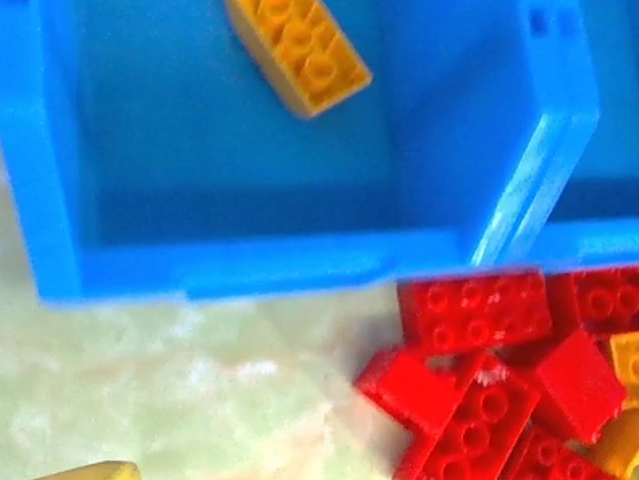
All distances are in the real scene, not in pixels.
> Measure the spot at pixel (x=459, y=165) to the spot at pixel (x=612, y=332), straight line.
12 cm
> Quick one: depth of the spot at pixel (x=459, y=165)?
23 cm
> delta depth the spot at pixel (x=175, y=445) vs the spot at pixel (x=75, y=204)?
5 cm
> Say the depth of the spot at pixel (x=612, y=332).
28 cm
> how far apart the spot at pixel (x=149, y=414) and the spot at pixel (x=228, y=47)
15 cm
